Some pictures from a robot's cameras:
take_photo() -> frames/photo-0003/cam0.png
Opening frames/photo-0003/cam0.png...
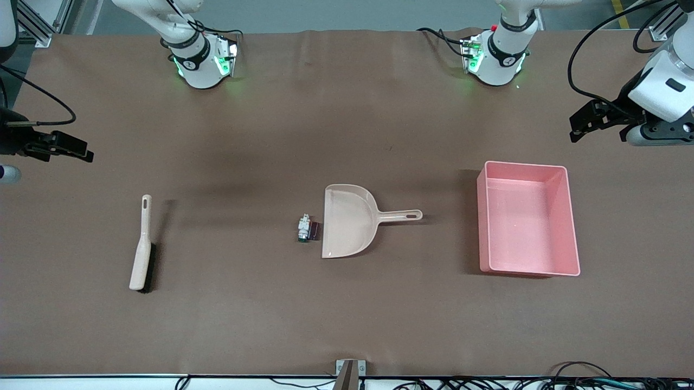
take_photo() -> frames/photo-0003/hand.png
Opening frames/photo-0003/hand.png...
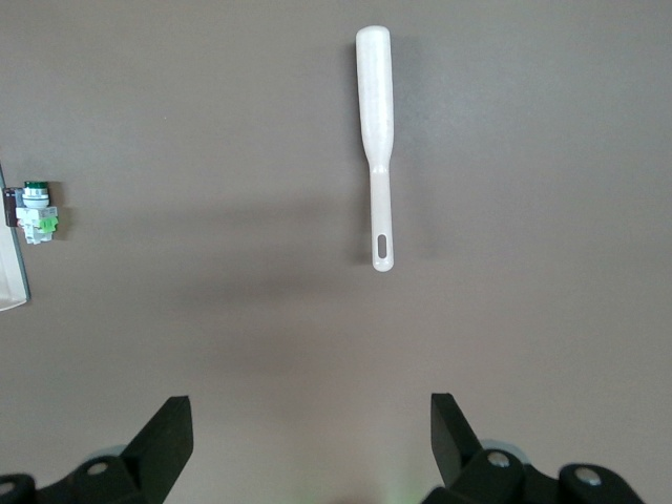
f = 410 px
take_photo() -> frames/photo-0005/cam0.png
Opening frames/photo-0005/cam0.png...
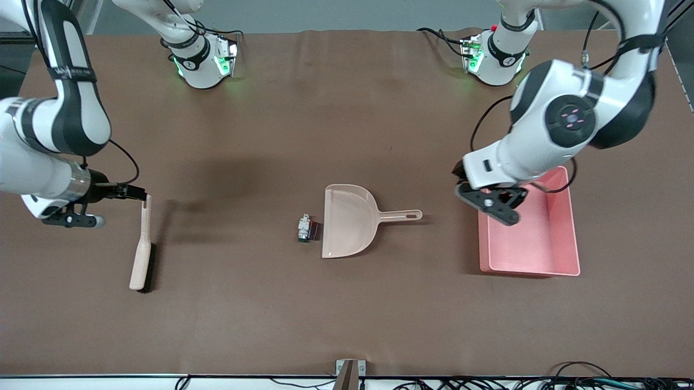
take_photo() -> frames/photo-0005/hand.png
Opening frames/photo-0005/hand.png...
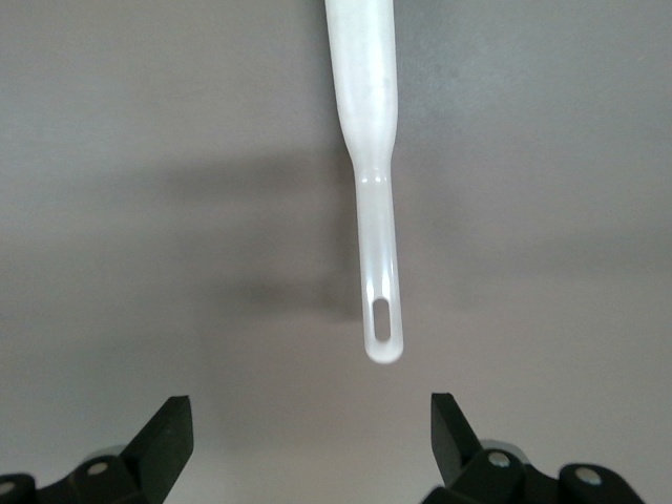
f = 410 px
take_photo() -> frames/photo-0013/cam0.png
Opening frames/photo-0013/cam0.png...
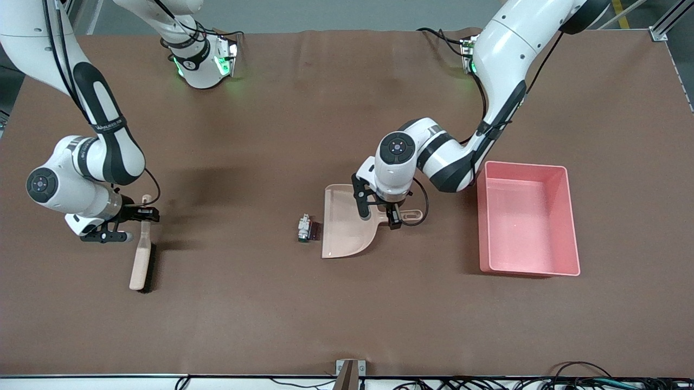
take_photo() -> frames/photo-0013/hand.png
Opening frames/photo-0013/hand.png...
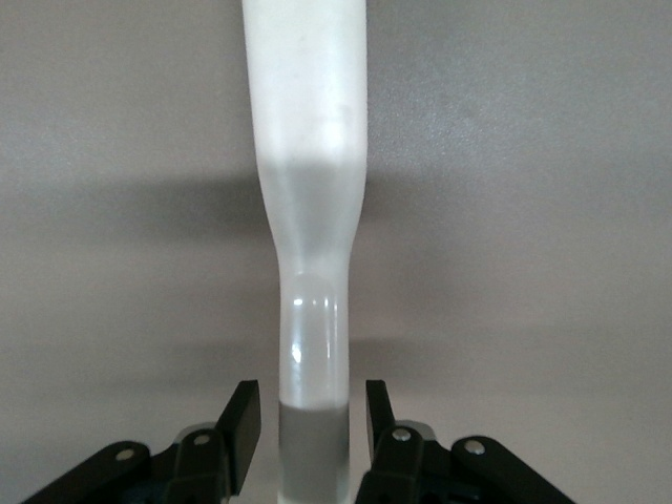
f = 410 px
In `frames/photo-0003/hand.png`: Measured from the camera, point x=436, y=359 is 0.590 metres away.
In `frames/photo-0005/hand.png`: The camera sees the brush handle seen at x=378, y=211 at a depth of 0.269 metres.
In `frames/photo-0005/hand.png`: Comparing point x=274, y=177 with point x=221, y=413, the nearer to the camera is point x=274, y=177.
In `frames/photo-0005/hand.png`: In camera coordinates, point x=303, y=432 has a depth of 0.381 metres.
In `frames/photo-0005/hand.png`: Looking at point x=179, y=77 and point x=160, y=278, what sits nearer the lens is point x=179, y=77.
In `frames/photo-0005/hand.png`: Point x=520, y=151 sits 0.294 metres from the camera.
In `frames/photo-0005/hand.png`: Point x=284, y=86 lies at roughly 0.288 metres from the camera.
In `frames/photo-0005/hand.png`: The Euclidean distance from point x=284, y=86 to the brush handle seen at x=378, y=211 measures 0.114 metres.
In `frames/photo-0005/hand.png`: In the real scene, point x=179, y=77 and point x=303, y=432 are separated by 0.319 metres, point to point.
